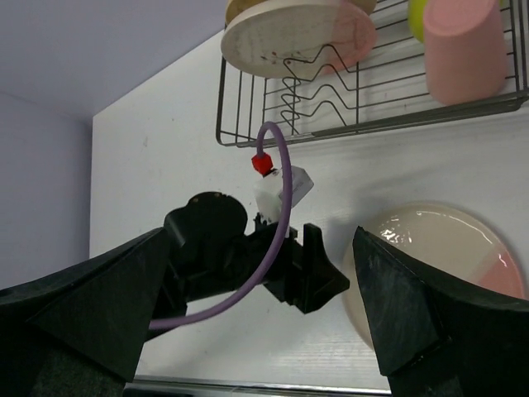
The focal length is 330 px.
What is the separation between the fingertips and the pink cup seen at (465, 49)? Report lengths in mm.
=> 299
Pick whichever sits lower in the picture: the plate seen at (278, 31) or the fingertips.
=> the fingertips
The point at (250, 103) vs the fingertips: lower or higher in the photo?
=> higher
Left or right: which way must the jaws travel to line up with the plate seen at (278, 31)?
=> right
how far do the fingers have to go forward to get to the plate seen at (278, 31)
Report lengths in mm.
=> 344
